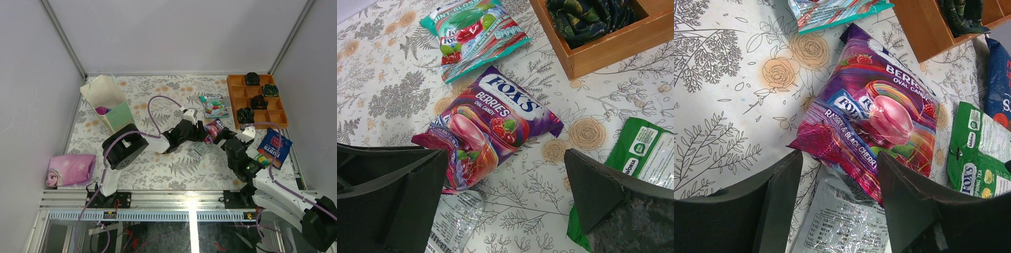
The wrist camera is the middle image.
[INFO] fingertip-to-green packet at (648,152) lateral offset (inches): right 5.1
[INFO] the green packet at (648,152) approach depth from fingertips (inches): 0.9
